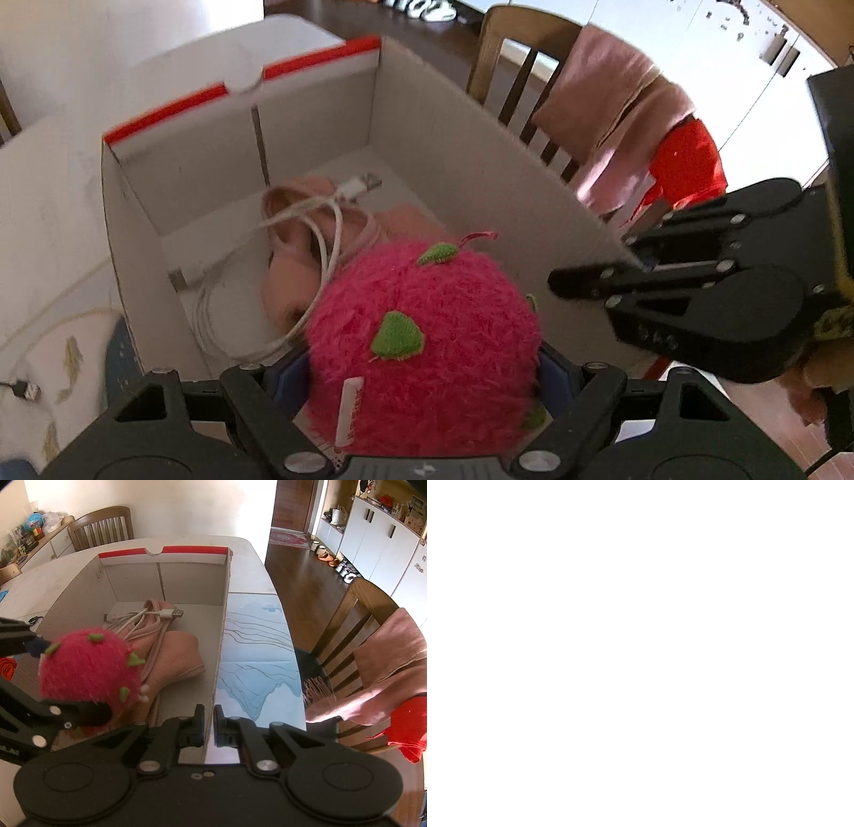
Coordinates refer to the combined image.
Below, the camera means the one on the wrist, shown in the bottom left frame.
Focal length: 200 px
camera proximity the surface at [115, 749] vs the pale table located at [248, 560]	The surface at [115, 749].
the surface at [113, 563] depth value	10 inches.
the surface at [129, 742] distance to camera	3 inches.
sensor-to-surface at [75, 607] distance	9 inches.
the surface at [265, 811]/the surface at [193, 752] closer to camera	The surface at [265, 811].
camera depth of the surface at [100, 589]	11 inches.
